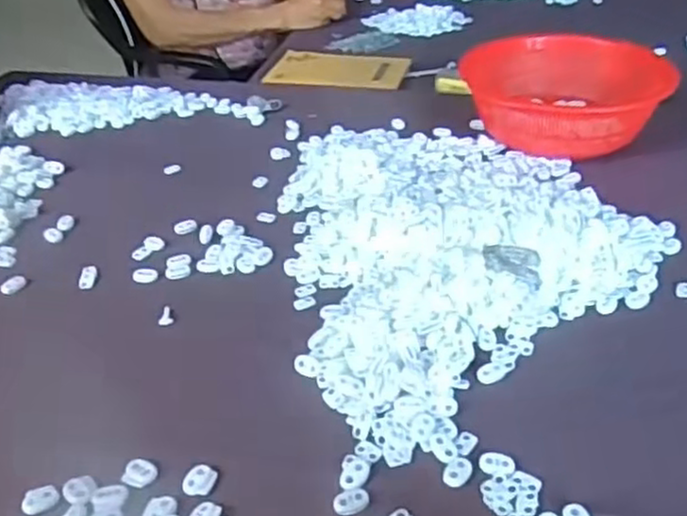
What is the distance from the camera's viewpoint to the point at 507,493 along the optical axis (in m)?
0.446

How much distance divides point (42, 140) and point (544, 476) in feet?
2.481

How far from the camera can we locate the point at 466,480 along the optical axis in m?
0.456

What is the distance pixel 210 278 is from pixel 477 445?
298 millimetres

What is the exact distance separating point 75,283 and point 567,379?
442mm

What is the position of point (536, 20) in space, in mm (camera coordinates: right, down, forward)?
(367, -451, 1346)

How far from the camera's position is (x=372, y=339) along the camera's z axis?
0.550m

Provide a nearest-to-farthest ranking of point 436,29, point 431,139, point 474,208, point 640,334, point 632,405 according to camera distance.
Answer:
point 632,405 < point 640,334 < point 474,208 < point 431,139 < point 436,29

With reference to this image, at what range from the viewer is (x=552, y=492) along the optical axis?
17.53 inches

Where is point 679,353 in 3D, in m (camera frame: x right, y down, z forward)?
(0.265, 0.075, 0.557)

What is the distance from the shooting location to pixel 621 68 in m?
0.880

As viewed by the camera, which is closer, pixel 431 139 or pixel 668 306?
pixel 668 306

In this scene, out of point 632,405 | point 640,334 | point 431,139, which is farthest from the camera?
point 431,139

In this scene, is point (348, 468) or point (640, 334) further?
point (640, 334)

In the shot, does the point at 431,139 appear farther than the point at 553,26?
No

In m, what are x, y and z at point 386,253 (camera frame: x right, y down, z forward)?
(0.039, -0.004, 0.648)

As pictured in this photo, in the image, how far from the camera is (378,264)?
642 millimetres

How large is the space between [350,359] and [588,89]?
0.563 meters

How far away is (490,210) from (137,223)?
0.360 meters

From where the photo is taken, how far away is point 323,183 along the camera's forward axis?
30.53 inches

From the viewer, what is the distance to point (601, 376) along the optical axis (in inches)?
21.12

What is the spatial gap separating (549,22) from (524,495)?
1112 millimetres

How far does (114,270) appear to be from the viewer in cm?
67.4
